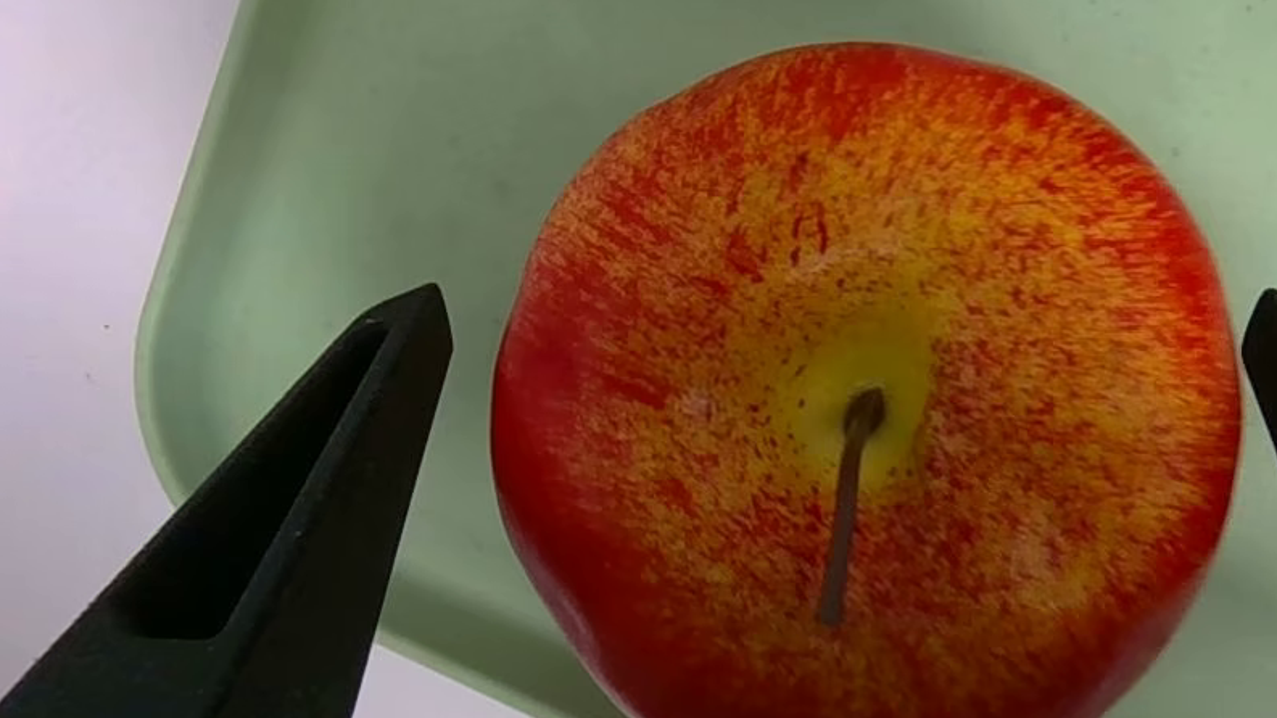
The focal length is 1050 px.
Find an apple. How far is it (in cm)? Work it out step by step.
Position in the image: (865, 422)
Opposite edges: (504, 336), (1224, 516)
Size in the image = sqrt((1224 - 504)**2 + (516 - 336)**2) = 742 px
Physical size ~ 6.9 cm
Depth = focal length * physical size / size in the image = 1050 * 6.9 / 742 = 9.8 cm
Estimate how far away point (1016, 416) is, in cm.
9.2
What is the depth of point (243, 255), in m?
0.171
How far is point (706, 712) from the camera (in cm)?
9.8
